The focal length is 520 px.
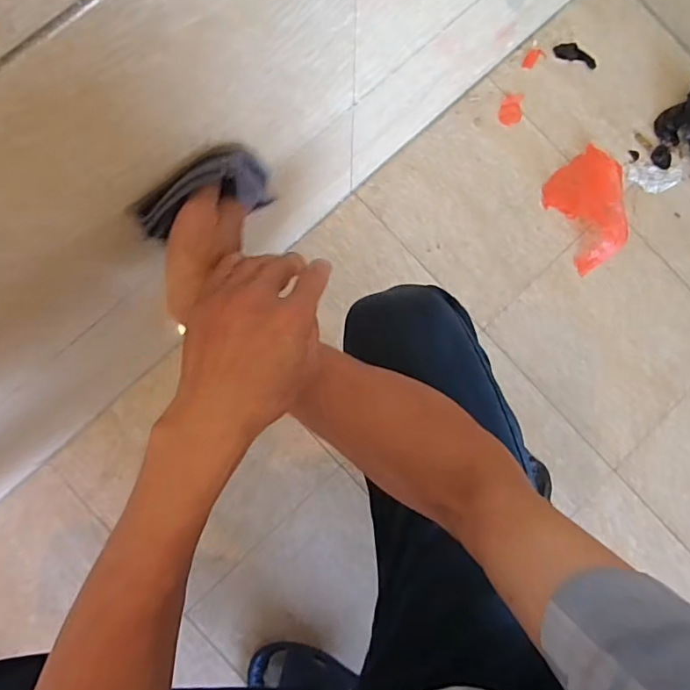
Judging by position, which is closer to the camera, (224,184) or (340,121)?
(224,184)

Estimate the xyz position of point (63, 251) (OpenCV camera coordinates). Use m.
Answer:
(-0.198, -0.067, 0.384)

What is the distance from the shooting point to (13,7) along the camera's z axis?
21.5 centimetres

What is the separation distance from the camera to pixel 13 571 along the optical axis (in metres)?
0.777

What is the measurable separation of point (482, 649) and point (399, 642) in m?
0.095

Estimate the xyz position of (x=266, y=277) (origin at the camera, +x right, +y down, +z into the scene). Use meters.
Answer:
(-0.052, -0.046, 0.356)

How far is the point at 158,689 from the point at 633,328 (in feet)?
2.482

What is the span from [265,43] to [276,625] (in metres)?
0.742

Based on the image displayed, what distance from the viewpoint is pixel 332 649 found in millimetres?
772

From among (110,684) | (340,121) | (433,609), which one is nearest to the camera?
(110,684)

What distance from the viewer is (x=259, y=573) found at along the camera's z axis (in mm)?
775

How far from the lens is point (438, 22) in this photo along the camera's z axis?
515 millimetres

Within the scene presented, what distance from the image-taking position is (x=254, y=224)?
0.606 m

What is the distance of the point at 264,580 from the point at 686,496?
0.645 m

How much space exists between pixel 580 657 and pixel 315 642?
0.621 m

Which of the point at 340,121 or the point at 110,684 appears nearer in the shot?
the point at 110,684

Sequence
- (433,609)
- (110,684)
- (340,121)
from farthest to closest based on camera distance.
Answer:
(340,121)
(433,609)
(110,684)

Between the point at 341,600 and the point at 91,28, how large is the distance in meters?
0.741

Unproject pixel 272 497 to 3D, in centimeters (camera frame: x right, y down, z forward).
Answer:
(-10.1, 21.8, 77.9)

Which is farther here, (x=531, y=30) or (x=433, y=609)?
(x=531, y=30)

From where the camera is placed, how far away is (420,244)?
31.37 inches

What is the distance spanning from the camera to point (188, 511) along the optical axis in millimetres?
317

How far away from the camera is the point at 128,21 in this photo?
0.845ft
